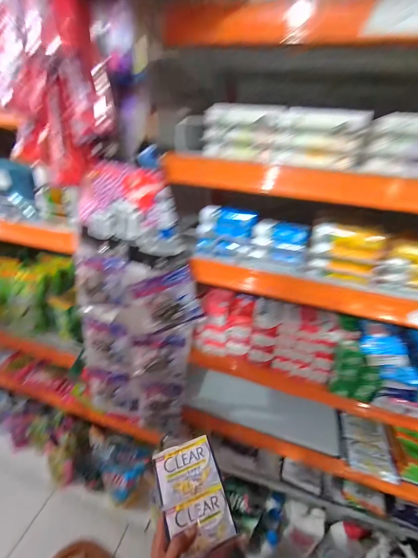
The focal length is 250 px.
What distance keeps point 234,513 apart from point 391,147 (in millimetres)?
921

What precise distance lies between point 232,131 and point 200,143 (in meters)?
0.045

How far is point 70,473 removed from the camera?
2.703ft

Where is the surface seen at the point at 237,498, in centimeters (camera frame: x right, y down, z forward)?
(8.1, 61.7, 69.0)

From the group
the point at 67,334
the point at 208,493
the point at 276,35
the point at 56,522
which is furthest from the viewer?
the point at 56,522

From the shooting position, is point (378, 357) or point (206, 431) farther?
point (206, 431)

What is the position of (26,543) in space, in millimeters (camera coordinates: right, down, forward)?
(-559, 806, 749)

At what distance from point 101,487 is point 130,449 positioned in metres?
0.131

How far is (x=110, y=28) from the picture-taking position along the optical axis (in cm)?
25.2

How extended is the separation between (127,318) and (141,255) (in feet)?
0.403

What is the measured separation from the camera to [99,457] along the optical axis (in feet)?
2.614

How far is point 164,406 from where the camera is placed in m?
0.491

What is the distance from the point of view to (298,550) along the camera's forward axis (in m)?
0.723

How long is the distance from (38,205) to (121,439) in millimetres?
754

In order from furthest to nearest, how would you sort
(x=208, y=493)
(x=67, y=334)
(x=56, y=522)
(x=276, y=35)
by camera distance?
(x=56, y=522) > (x=67, y=334) > (x=208, y=493) > (x=276, y=35)

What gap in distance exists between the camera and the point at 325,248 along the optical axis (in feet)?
1.201

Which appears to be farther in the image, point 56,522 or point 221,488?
point 56,522

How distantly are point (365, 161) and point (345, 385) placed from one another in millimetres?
346

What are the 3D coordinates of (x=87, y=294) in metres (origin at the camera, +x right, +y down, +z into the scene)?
(-0.200, 0.026, 0.402)

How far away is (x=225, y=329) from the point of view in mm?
458

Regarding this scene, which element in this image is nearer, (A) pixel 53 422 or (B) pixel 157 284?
(B) pixel 157 284

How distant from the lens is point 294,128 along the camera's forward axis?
304mm

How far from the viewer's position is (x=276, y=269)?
395mm
